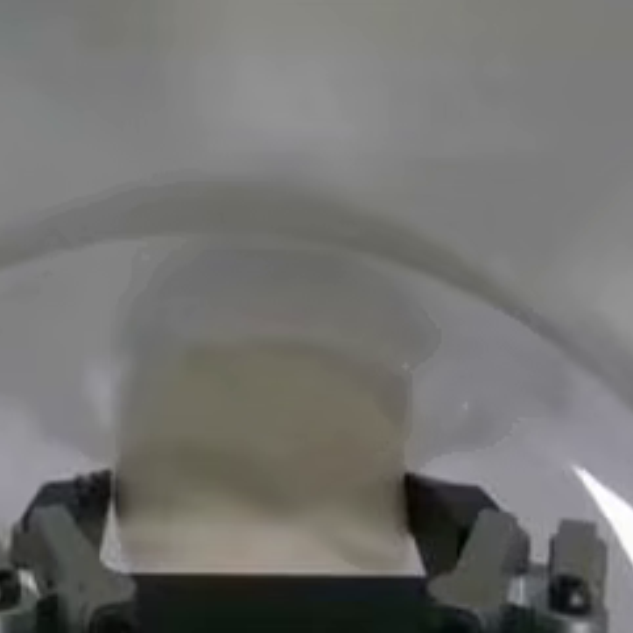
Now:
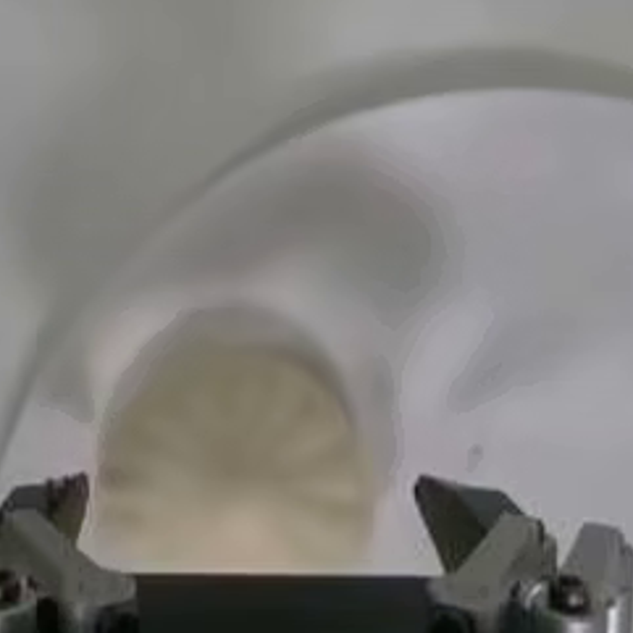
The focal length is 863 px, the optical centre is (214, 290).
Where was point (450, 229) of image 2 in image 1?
[84, 399]
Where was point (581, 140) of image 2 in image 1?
[204, 283]
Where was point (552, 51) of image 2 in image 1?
[187, 179]
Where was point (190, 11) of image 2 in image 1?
out of view
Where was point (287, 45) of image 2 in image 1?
out of view
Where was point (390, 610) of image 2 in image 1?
on the gripper
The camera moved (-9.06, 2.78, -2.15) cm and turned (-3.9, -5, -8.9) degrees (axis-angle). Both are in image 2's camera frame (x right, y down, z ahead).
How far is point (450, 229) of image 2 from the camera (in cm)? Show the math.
In image 1: (84, 399)
Lens distortion: small
Corrected for the turn = (84, 399) rotated by (3.9, 5, 8.9) degrees = (150, 324)
Disparity in x = 150 − 450 = -300 px
Pixels from centre = 150 − 214 = -64 px
Depth = (focal length × move right − pixels from centre × move ahead) / disparity = (863 × (-9.06) − (-64) × (-2.15)) / (-300) = (-7818.78 − 137.6) / (-300) = -7956.38 / (-300) = 26.5 cm
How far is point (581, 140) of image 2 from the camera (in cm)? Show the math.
In image 1: (204, 283)
Lens distortion: small
Corrected for the turn = (204, 283) rotated by (3.9, 5, 8.9) degrees = (285, 229)
Disparity in x = 285 − 581 = -296 px
Pixels from centre = 285 − 214 = 71 px
Depth = (focal length × move right − pixels from centre × move ahead) / disparity = (863 × (-9.06) − 71 × (-2.15)) / (-296) = (-7818.78 − (-152.65)) / (-296) = -7666.13 / (-296) = 25.9 cm
